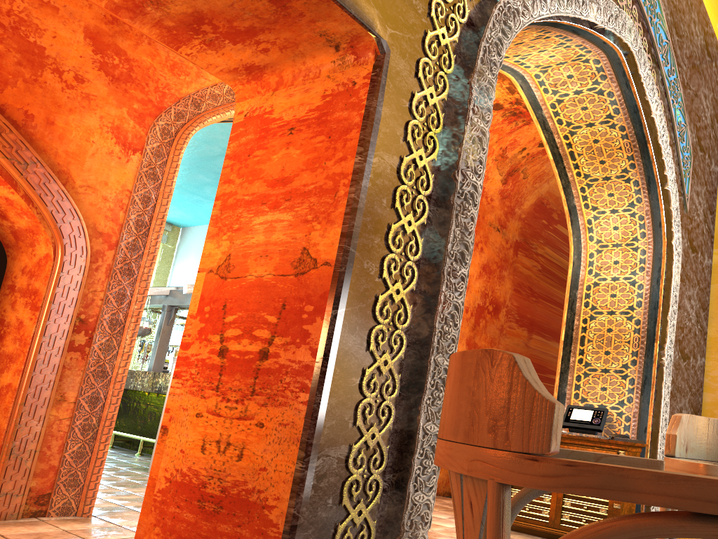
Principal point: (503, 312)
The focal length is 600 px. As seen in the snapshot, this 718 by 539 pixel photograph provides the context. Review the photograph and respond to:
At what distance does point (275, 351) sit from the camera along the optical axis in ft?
8.82

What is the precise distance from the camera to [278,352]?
8.78 ft

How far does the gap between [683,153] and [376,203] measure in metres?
5.17

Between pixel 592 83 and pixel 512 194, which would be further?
pixel 512 194

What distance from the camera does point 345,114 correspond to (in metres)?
2.82

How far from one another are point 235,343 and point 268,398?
40 cm

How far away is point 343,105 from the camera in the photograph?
2.84 m

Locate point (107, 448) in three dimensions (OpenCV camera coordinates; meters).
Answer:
(-3.06, 1.06, 4.65)

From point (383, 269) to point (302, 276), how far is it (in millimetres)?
360

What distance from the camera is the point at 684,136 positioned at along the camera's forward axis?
697cm

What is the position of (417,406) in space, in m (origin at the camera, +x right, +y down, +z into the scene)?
(-0.42, 0.47, 3.01)

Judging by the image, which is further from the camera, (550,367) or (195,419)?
(550,367)

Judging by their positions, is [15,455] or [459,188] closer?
[459,188]

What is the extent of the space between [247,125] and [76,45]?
245 cm

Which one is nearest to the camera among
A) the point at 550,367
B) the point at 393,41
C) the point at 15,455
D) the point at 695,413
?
the point at 393,41

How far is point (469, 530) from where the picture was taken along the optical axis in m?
1.06

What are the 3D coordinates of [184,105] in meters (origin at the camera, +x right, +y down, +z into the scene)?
(-2.81, -1.80, 5.20)

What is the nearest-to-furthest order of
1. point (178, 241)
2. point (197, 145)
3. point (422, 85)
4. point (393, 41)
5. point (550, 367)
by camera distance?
point (393, 41)
point (422, 85)
point (197, 145)
point (550, 367)
point (178, 241)

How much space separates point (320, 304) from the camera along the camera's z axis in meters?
2.60

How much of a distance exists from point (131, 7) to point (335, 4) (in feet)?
3.32

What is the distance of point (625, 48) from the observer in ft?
17.5

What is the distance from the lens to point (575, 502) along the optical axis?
590cm

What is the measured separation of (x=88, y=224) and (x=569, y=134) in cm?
437
